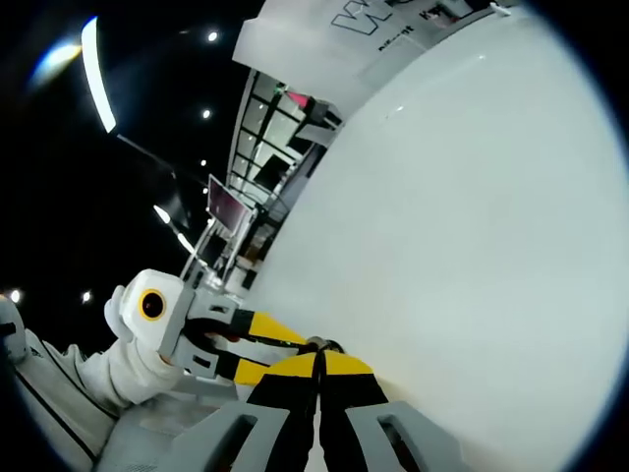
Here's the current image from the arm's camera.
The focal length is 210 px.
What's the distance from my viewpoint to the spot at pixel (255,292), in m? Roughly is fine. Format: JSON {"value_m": 0.53}
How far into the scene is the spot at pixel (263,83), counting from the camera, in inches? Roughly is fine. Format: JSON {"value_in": 91}
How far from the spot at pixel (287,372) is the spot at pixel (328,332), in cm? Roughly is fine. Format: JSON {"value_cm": 10}
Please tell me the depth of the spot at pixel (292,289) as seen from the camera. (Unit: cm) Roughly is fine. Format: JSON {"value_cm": 30}
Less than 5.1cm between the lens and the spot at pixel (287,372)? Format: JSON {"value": false}
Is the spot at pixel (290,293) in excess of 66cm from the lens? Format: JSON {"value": false}
